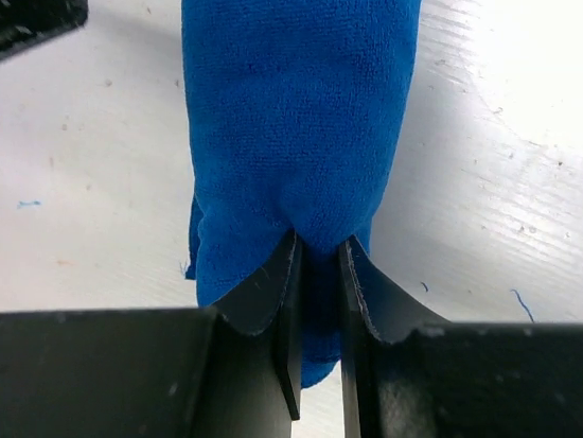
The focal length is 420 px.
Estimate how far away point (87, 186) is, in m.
0.215
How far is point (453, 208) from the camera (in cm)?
17.8
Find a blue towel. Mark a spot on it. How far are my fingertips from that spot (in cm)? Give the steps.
Where the fingertips would meet: pixel (321, 240), depth ≈ 14.9 cm
Blue towel: pixel (301, 16), depth ≈ 12.0 cm
Ahead = object depth − fingertip depth = 12.0 − 14.9 = -2.9 cm
Right of the fingertips ≈ -0.5 cm
Down from the fingertips ≈ -6.8 cm
Total distance = √(ahead² + right² + down²) = √((-2.9)² + (-0.5)² + (-6.8)²) = 7.4 cm
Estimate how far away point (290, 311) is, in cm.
8.3
